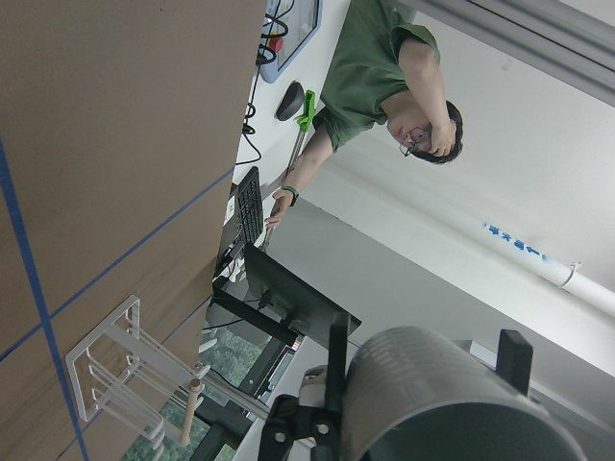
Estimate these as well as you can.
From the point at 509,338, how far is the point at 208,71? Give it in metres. 0.475
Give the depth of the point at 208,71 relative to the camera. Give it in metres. 0.556
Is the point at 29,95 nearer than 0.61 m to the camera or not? yes
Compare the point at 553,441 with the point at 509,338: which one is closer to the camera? point at 553,441
